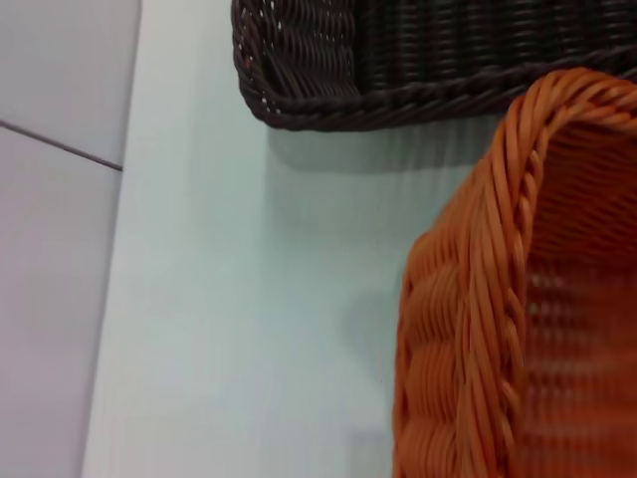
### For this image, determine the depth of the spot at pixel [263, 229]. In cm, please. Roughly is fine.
Roughly 39 cm.

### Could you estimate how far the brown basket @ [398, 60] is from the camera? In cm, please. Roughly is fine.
Depth: 35 cm.

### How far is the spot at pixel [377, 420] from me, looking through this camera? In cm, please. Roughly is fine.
It's about 34 cm away.

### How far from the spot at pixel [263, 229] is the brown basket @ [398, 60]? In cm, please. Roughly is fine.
Roughly 13 cm in a straight line.

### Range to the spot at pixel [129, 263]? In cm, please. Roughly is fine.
It's about 44 cm away.

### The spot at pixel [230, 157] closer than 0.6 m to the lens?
Yes

